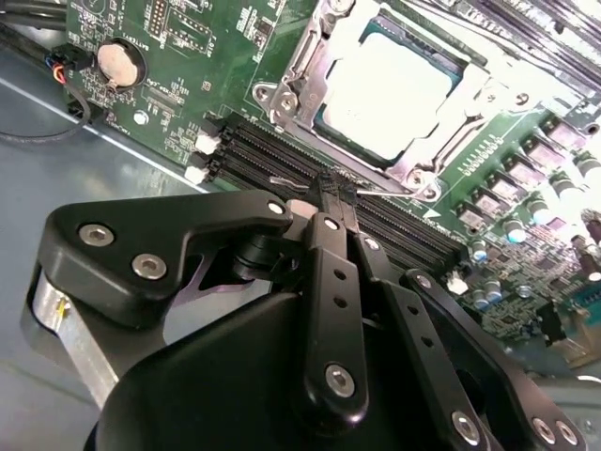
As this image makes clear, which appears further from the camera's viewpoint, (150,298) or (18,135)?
(18,135)

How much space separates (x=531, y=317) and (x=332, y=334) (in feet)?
0.66

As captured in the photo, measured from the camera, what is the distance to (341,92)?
0.16m

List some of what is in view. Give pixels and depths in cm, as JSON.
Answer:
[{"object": "cpu cover", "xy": [299, 70], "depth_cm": 15.6}, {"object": "thin locking lever", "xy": [378, 193], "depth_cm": 19.0}]

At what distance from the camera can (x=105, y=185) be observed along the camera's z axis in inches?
7.08

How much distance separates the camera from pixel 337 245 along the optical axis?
109mm

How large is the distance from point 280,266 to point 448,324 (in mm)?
51

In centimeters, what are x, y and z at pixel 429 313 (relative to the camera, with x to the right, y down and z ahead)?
(3.8, 2.6, 10.8)

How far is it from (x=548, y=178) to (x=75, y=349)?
18.7 centimetres

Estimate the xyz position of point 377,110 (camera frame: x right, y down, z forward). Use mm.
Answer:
(33, -48, 157)

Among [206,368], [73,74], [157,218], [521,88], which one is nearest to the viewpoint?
[206,368]

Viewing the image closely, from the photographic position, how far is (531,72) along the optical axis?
0.462 ft

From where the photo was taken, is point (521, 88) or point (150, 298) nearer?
point (150, 298)

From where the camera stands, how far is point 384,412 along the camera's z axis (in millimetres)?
69

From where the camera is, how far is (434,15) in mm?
136

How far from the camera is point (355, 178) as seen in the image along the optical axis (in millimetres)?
188

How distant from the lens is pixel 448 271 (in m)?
0.20

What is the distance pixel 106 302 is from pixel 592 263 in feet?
0.70
